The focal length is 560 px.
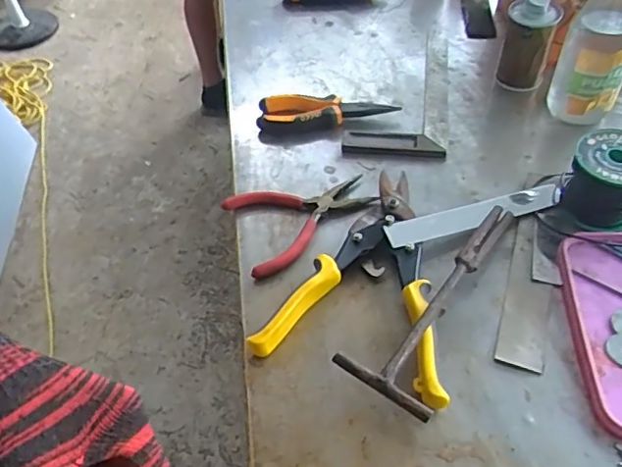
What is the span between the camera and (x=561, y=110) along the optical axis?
61.5 centimetres

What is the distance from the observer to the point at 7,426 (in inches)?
9.77

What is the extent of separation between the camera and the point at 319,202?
21.89 inches

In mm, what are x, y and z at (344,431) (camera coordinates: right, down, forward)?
(25, 147, 416)

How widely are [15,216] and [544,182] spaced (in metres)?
1.497

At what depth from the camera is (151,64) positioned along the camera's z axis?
213.6cm

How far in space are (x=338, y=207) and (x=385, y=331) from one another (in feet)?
0.471

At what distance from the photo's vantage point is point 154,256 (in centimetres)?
150.4

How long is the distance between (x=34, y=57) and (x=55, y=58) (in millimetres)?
74

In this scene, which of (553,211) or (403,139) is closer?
(553,211)

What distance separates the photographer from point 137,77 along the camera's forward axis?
2.101 meters

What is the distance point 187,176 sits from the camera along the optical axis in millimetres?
1723

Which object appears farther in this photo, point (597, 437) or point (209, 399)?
point (209, 399)

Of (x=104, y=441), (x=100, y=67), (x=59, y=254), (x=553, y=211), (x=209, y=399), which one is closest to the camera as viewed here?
(x=104, y=441)

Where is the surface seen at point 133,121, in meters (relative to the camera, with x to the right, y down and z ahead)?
(-0.622, -0.394, 1.961)

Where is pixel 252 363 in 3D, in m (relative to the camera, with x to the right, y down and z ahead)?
(-0.048, 0.106, 0.458)

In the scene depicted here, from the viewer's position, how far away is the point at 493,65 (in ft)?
2.257

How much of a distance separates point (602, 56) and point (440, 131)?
0.172m

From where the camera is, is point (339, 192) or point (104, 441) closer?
point (104, 441)

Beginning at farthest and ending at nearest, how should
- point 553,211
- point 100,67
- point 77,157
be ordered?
point 100,67, point 77,157, point 553,211

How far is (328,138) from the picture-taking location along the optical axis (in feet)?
2.046

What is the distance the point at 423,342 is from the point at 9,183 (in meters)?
1.530

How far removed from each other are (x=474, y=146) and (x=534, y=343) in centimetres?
24.1
